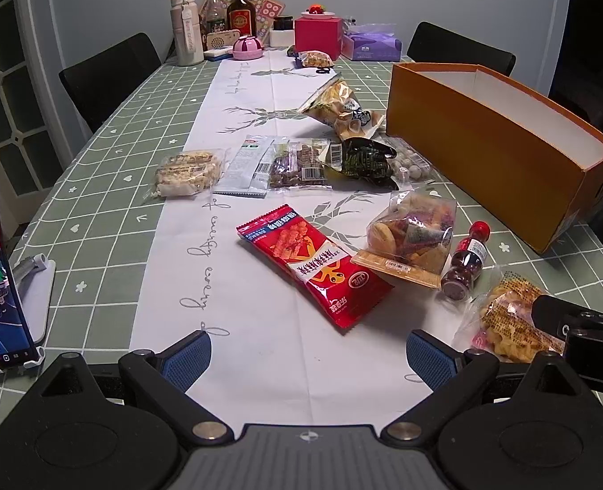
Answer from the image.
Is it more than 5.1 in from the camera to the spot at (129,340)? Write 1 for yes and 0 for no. 1
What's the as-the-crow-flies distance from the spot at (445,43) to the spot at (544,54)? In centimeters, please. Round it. 77 cm.
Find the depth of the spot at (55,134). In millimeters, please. 1131 mm.
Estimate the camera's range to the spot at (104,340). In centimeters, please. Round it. 24 cm.
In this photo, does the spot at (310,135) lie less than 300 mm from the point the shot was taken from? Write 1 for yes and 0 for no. 0
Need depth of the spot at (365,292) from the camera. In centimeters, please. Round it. 26 cm.
